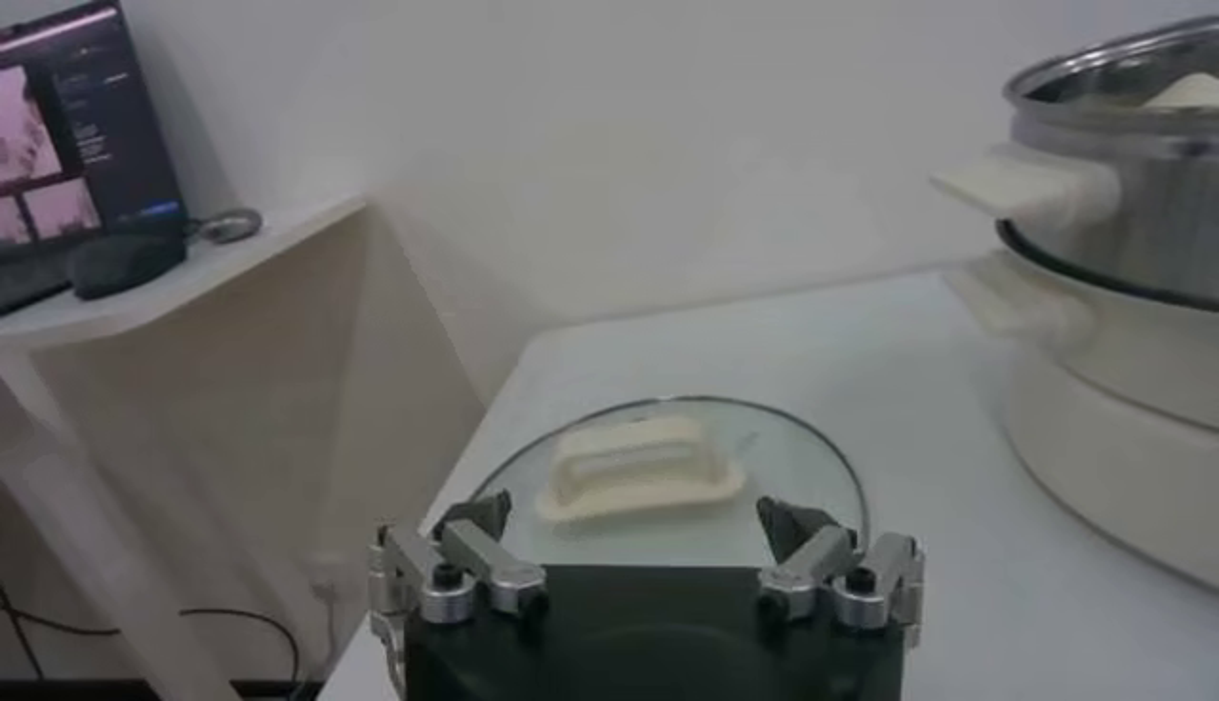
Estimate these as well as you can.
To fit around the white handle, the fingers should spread 0.055 m.
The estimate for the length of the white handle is 0.118 m.
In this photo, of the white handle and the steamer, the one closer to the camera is the steamer.
